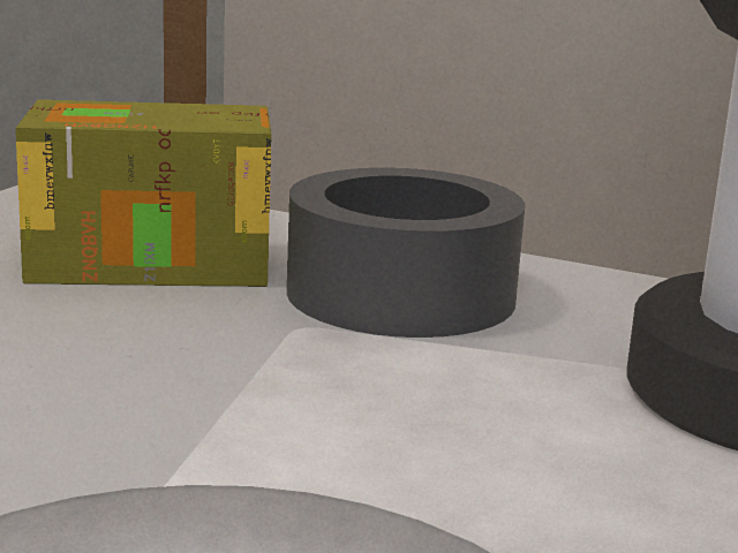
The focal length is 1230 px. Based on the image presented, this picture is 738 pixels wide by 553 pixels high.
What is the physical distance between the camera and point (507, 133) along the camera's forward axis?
873 millimetres

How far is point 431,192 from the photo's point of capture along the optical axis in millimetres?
599

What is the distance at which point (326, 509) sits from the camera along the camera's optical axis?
347mm

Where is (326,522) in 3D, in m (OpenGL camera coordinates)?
(-0.012, -0.069, -0.344)

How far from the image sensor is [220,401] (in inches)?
18.00

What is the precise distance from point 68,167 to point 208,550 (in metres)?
0.264

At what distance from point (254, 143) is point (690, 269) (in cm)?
40.3

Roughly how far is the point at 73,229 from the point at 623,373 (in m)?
0.254

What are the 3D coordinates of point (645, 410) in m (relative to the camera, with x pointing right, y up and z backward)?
(0.105, -0.051, -0.468)

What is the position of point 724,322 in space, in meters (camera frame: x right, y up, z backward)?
(0.132, -0.017, -0.457)

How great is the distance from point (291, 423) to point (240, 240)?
150mm

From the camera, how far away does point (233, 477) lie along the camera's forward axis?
1.317 ft

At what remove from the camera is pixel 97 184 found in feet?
1.819

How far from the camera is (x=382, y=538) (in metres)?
0.338

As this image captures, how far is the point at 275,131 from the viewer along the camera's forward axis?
948 mm

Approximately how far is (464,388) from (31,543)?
20.0 cm

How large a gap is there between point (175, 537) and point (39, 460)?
0.292ft

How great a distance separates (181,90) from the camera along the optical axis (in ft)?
7.469
